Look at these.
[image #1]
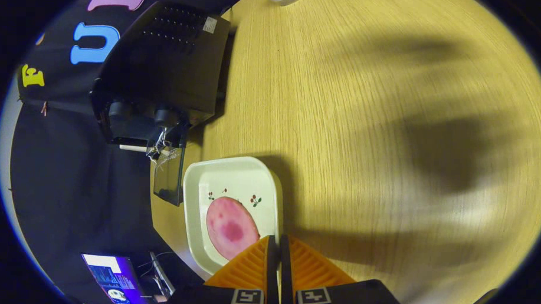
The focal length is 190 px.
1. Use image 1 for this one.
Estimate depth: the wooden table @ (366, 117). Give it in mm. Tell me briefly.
About 123 millimetres.
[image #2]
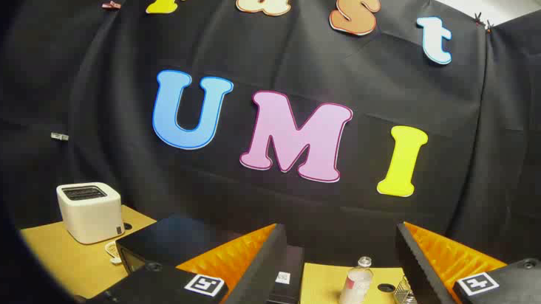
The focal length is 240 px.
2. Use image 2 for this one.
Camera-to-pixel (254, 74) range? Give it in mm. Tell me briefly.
Maybe 756 millimetres.
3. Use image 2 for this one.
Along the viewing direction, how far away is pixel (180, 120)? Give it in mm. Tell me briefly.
The depth is 794 millimetres.
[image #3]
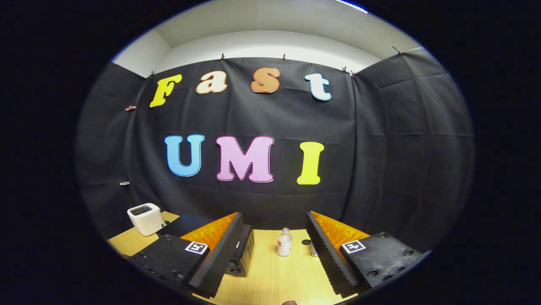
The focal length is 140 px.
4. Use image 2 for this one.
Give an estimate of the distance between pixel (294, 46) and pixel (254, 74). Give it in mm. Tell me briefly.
About 169 millimetres apart.
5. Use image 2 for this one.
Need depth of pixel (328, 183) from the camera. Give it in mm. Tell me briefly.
About 762 millimetres from the camera.
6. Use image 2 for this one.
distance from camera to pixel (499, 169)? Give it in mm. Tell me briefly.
Roughly 634 millimetres.
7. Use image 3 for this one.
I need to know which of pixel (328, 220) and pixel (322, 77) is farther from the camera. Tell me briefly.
I think pixel (322, 77).
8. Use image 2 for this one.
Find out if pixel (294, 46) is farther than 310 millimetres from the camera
yes
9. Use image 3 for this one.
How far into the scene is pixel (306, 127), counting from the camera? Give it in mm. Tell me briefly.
Estimated at 788 millimetres.
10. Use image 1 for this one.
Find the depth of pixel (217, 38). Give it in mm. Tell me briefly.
Looks like 266 millimetres.
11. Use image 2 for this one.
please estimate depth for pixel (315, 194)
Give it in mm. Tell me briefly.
Around 769 millimetres.
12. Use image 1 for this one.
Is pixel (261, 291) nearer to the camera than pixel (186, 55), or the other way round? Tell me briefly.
That's pixel (261, 291).
